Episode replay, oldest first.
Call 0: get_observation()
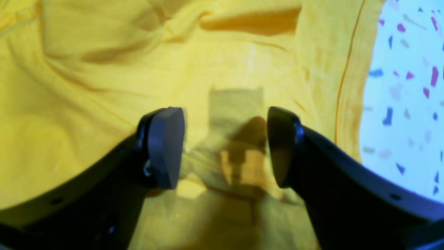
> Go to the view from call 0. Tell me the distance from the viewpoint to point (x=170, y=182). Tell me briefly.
Looks like 0.089m.
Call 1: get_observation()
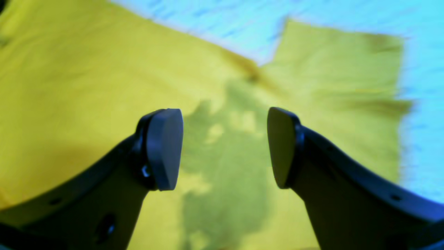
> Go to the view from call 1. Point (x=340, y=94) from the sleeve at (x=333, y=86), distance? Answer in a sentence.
I get 0.016m.
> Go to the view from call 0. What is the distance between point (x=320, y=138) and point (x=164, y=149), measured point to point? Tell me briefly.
Close to 0.066m.
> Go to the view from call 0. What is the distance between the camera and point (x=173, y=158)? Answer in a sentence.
It's about 0.095m away.
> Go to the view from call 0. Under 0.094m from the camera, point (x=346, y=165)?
yes
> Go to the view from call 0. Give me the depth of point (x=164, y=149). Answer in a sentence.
It's 0.083m away.
